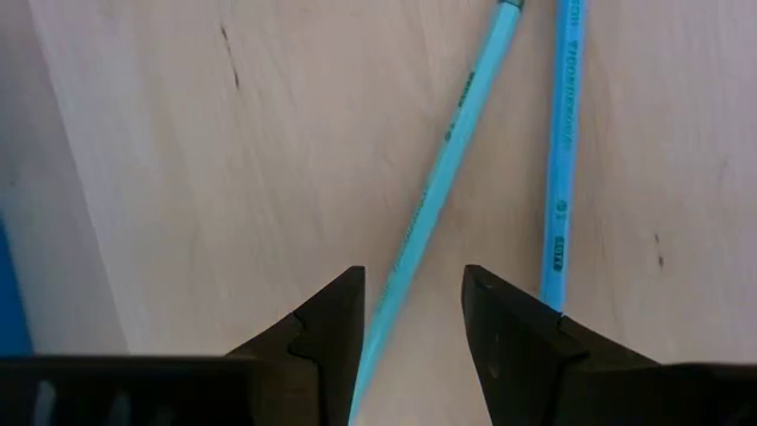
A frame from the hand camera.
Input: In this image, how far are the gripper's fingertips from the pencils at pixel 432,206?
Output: ~29 millimeters
